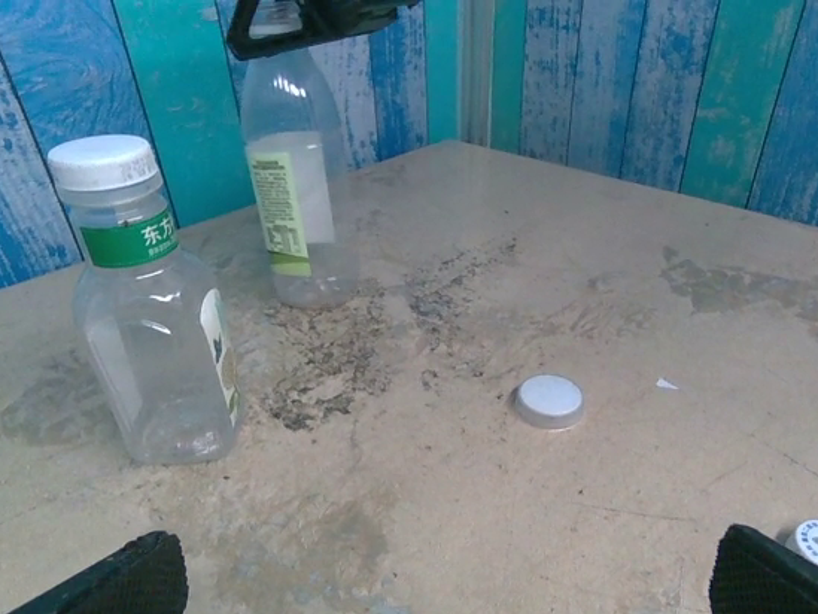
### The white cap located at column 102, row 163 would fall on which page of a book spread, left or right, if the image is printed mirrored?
right

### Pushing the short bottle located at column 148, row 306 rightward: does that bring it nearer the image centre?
yes

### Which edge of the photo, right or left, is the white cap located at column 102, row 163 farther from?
right

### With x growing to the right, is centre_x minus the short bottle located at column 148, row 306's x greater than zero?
yes

